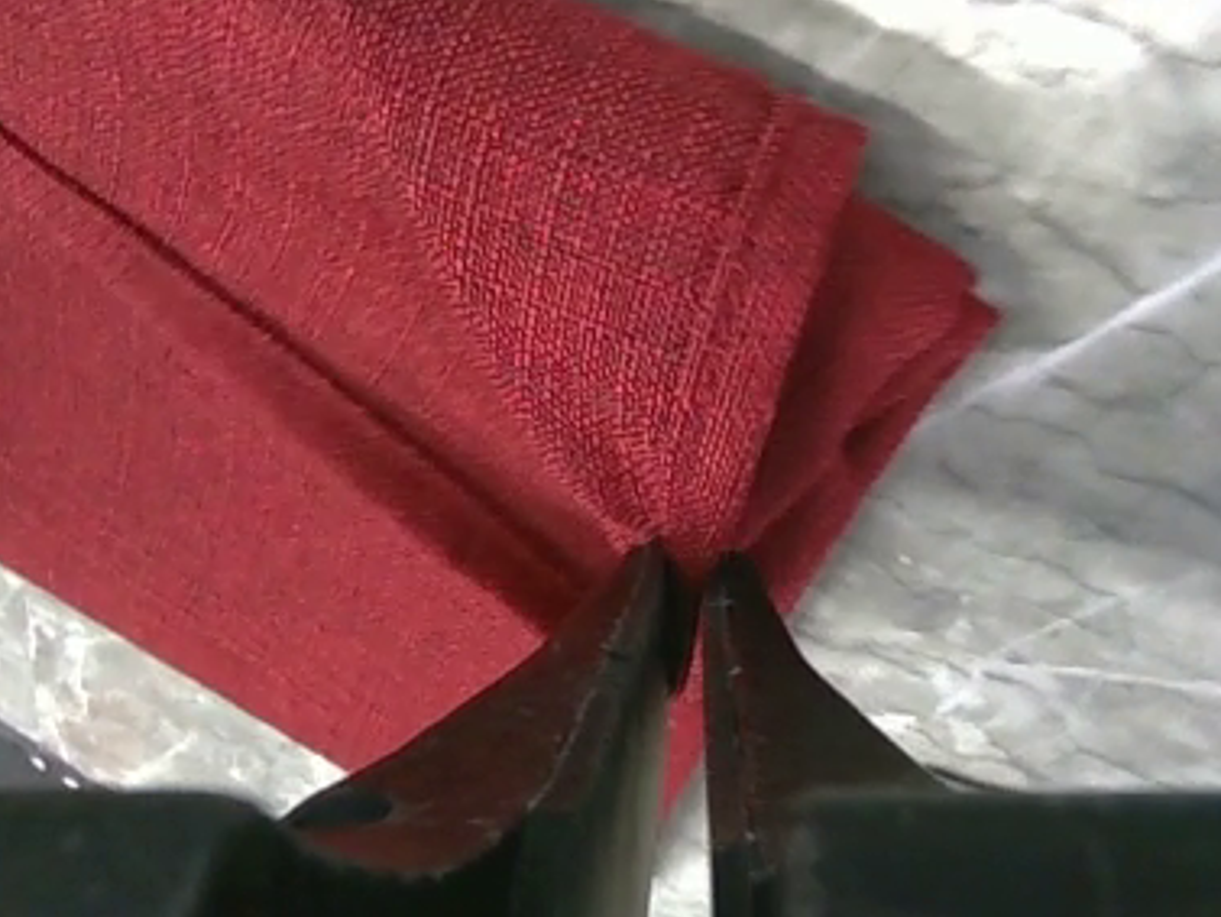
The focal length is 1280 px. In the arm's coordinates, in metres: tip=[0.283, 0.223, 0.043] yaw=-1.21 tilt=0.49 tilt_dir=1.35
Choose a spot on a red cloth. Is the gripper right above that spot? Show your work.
Red cloth: pixel (289, 277)
Where the gripper would land: (699, 556)
Error right in the image ≈ -0.071 m
Error up in the image ≈ 0.015 m
Image right, in the arm's axes = (cos(yaw), sin(yaw)) = (cos(-1.21), sin(-1.21)) = (0.353, -0.936)
Image up, in the arm's axes = (-sin(yaw), cos(yaw)) = (0.936, 0.353)
Move = error right · image right + error up · image up = -0.071 · (0.353, -0.936) + 0.015 · (0.936, 0.353) = (-0.011, 0.072) m
Goal = tip + move = (0.283, 0.223) + (-0.011, 0.072) = (0.272, 0.295) m
Length of the move = √((-0.011)² + 0.072²) = 0.073 m
Lined up (within 0.02 m)? 0.073 ≥ 0.02, so no
